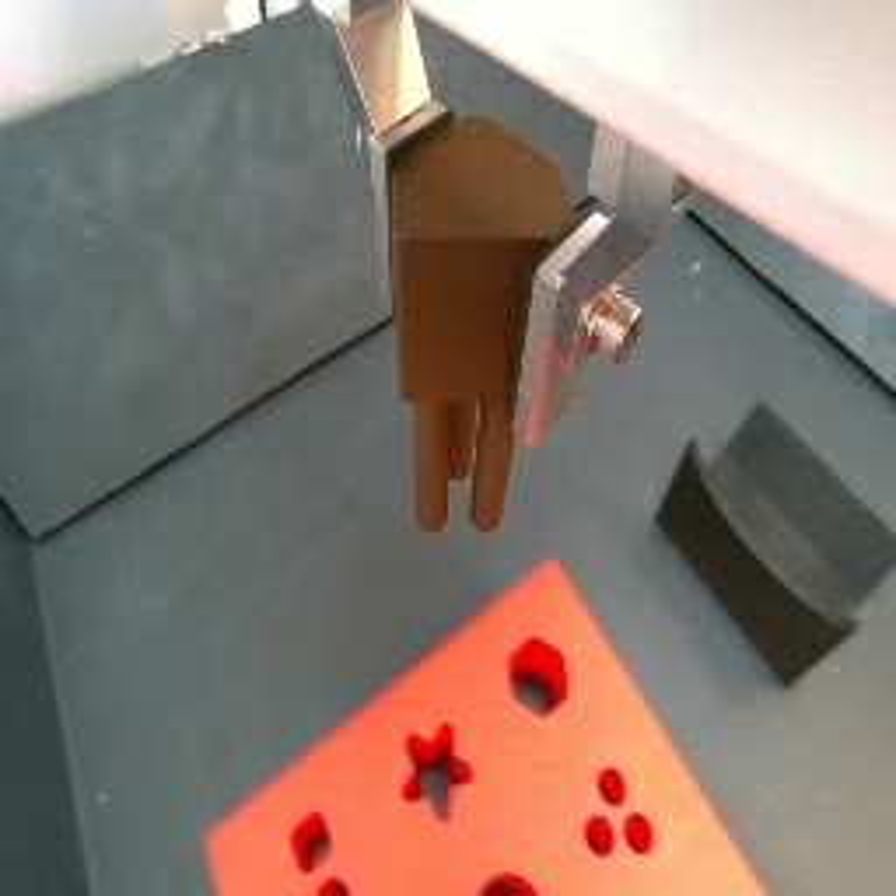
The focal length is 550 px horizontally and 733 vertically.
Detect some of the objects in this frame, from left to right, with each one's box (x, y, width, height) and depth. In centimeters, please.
- red board with holes: [206, 564, 557, 332]; 29.5 cm
- black curved block: [658, 406, 238, 276]; 40.6 cm

